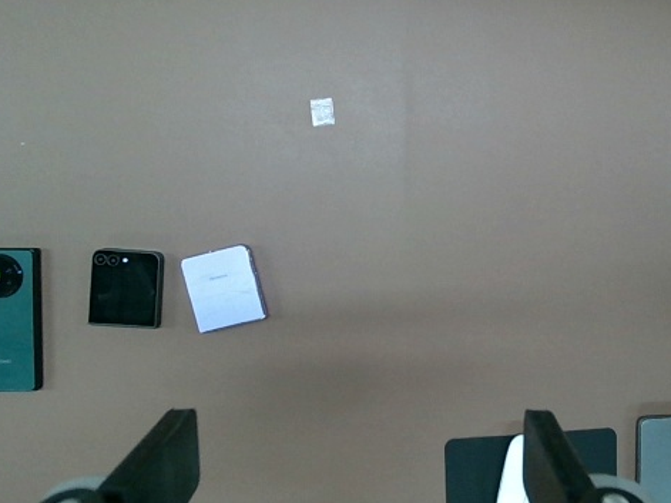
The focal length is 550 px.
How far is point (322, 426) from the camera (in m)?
0.637
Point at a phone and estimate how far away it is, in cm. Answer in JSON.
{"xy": [127, 278], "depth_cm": 59.8}
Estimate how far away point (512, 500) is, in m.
0.651
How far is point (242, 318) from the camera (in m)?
0.610
